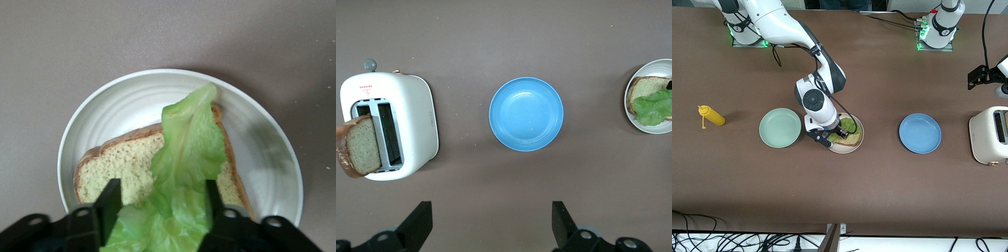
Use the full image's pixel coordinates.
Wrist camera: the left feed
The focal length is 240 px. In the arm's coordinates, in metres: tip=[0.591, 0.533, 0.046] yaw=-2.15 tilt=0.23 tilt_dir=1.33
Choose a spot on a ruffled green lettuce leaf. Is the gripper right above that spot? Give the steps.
Ruffled green lettuce leaf: pixel (191, 140)
Going straight down, the gripper lands at: (164, 192)
Error right in the image ≈ 0.018 m
Error up in the image ≈ 0.038 m
Image right, in the arm's axes = (cos(yaw), sin(yaw)) = (cos(-2.15), sin(-2.15)) = (-0.547, -0.837)
Image up, in the arm's axes = (-sin(yaw), cos(yaw)) = (0.837, -0.547)
Move = error right × image right + error up × image up = 0.018 × (-0.547, -0.837) + 0.038 × (0.837, -0.547) = (0.022, -0.036) m
New position = tip + move = (0.591, 0.533) + (0.022, -0.036) = (0.613, 0.497) m
Distance to move = √(0.022² + (-0.036)²) = 0.042 m
Lined up (within 0.02 m)? 0.042 ≥ 0.02, so no
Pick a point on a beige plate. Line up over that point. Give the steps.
Beige plate: pixel (136, 89)
Going straight down, the gripper lands at: (164, 192)
Error right in the image ≈ -0.032 m
Error up in the image ≈ 0.065 m
Image right, in the arm's axes = (cos(yaw), sin(yaw)) = (cos(-2.15), sin(-2.15)) = (-0.547, -0.837)
Image up, in the arm's axes = (-sin(yaw), cos(yaw)) = (0.837, -0.547)
Move = error right × image right + error up × image up = -0.032 × (-0.547, -0.837) + 0.065 × (0.837, -0.547) = (0.072, -0.009) m
New position = tip + move = (0.591, 0.533) + (0.072, -0.009) = (0.663, 0.524) m
Distance to move = √(0.072² + (-0.009)²) = 0.073 m
Lined up already (within 0.02 m)? 0.073 ≥ 0.02, so no
